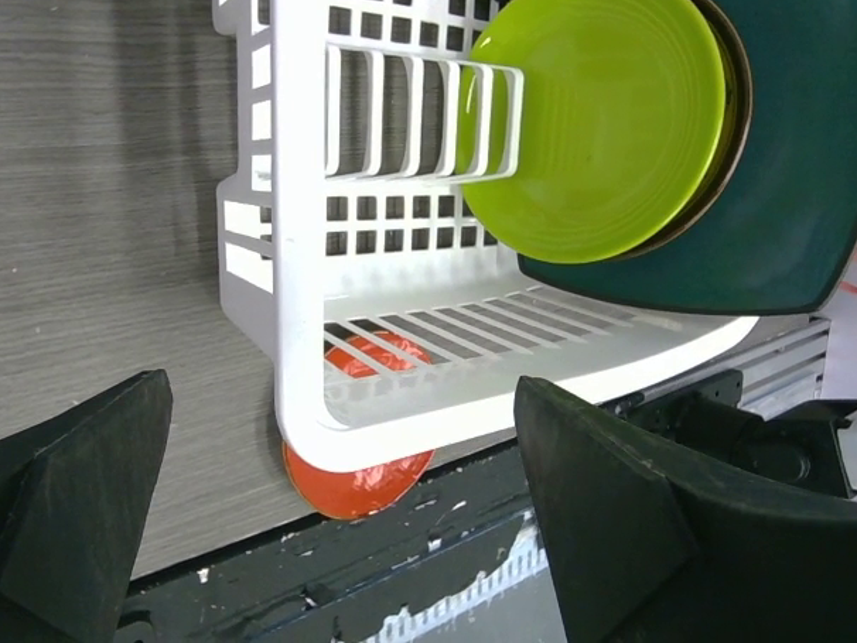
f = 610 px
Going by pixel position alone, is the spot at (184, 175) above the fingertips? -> Yes.
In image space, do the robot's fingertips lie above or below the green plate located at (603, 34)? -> The robot's fingertips appear below the green plate located at (603, 34) in the 2D image.
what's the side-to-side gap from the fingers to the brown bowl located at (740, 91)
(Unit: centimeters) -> Maybe 18.7 centimetres right.
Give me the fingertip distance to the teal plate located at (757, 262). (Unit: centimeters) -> 26.0 centimetres, roughly.
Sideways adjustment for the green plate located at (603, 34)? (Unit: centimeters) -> Maybe 13.1 centimetres right.
